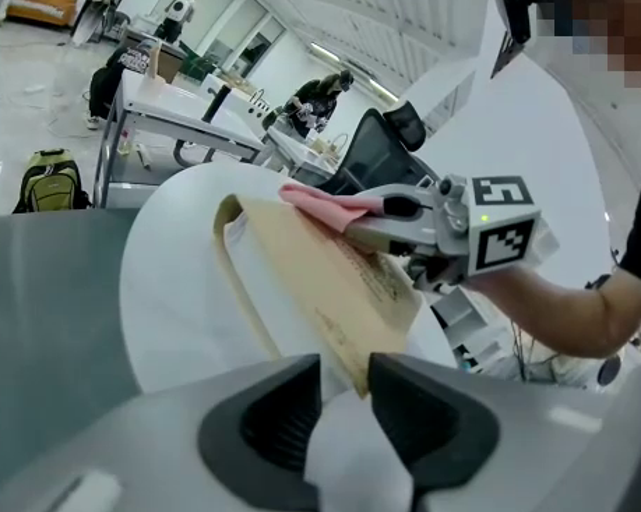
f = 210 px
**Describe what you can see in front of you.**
A hand-held gripper with marker patterns on it holds something pink against a tan paper item on a white table, in a bright room with people working at tables in the background.

**From where the camera is, is the point at (309, 269) the more distant one compared to the spot at pixel (380, 161)?**
No.

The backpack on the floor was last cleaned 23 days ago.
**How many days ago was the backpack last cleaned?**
The backpack was last cleaned 23 days ago.

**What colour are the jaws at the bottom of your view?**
Black

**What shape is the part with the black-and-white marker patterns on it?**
Roughly a cube

**Please tell me the depth of the spot at pixel (465, 124) as seen from the camera.**
Approximately 215.9 centimeters.

